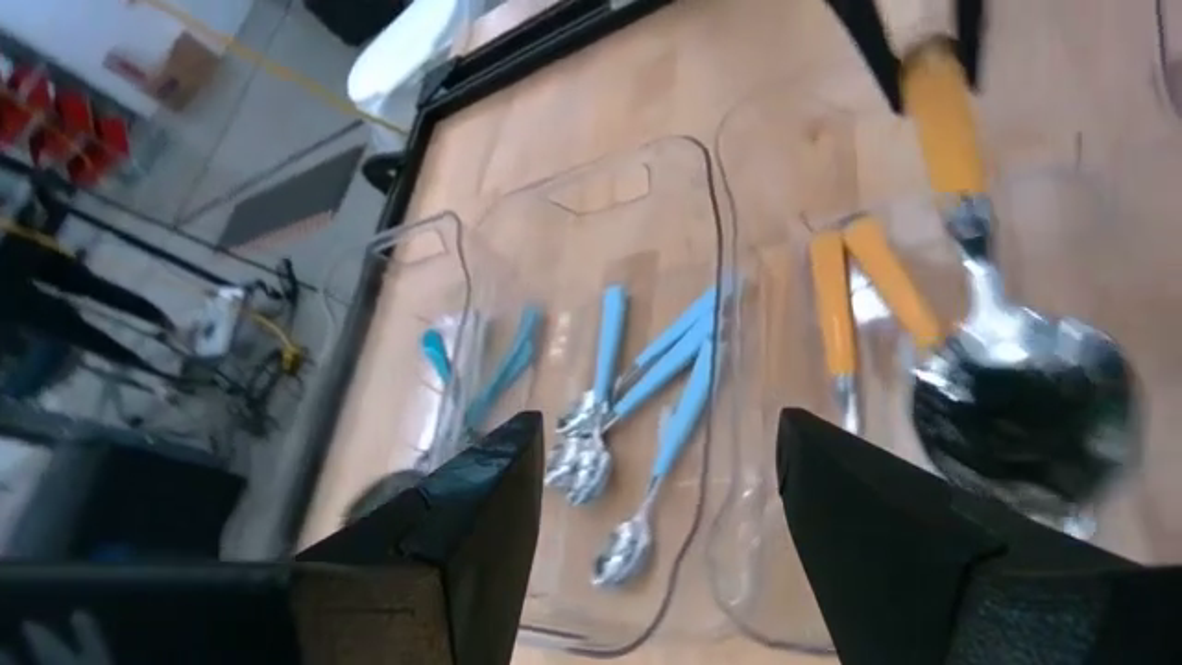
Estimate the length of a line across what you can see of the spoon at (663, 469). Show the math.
Real size ≈ 14.6 cm
Opposite edges: (610, 586), (714, 359)
Size in the image = √((714 − 610)² + (586 − 359)²) = 250 px
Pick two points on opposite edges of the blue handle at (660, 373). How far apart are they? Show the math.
Real size ≈ 8.5 cm
Opposite edges: (615, 416), (712, 324)
Size in the image = √((712 − 615)² + (416 − 324)²) = 134 px
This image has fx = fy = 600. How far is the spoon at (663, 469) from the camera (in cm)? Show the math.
Depth = focal length × real size / size in the image = 600 × 14.6 / 250 = 35.0 cm
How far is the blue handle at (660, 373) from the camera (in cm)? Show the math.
Depth = focal length × real size / size in the image = 600 × 8.5 / 134 = 38.1 cm
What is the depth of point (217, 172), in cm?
446.9
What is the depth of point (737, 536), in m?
0.323
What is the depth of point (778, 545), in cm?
30.9
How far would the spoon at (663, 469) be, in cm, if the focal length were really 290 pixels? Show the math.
Depth = focal length × real size / size in the image = 290 × 14.6 / 250 = 16.9 cm
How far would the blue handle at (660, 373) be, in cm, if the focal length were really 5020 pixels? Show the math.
Depth = focal length × real size / size in the image = 5020 × 8.5 / 134 = 318.4 cm
